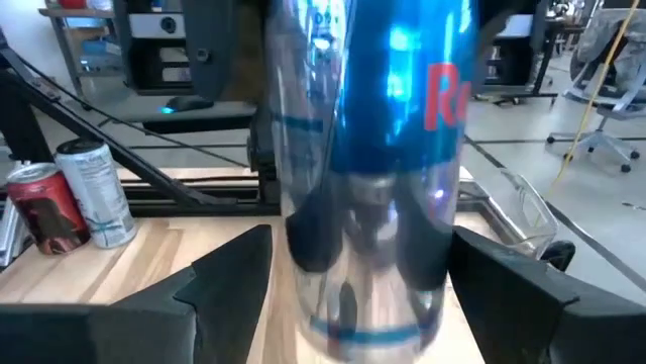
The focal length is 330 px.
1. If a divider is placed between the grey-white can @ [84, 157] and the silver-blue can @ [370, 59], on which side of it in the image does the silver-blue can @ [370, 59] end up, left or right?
right
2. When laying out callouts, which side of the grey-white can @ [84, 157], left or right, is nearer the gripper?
right
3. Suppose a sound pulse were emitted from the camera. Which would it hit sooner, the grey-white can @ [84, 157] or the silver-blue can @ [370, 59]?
the silver-blue can
